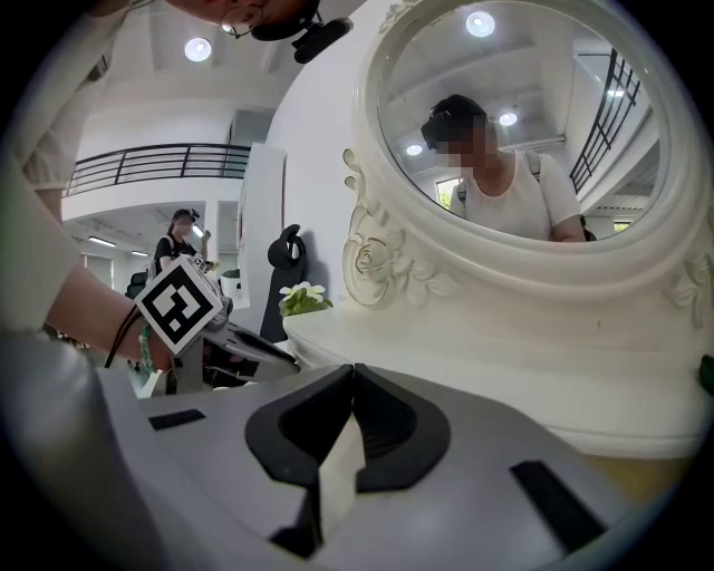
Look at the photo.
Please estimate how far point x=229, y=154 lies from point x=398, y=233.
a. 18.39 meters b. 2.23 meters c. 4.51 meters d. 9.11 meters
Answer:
c
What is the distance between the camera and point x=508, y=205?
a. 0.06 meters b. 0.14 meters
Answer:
b
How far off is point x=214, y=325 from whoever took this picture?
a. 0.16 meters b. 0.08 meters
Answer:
a
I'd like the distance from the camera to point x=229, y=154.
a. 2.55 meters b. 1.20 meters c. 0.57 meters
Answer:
a
